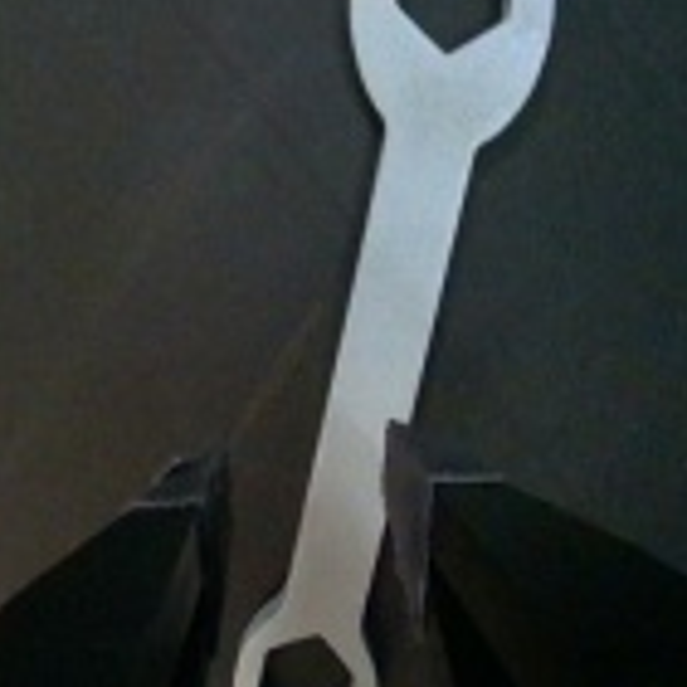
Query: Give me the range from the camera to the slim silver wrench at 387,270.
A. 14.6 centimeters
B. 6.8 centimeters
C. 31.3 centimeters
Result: A. 14.6 centimeters
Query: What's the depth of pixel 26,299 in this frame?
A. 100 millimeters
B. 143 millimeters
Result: B. 143 millimeters
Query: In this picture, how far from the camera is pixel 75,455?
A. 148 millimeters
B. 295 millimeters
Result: A. 148 millimeters
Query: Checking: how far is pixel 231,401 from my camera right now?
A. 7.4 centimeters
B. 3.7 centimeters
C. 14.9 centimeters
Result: C. 14.9 centimeters
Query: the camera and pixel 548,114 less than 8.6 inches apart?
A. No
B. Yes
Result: B. Yes
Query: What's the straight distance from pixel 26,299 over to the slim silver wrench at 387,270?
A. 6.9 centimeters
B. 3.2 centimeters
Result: A. 6.9 centimeters
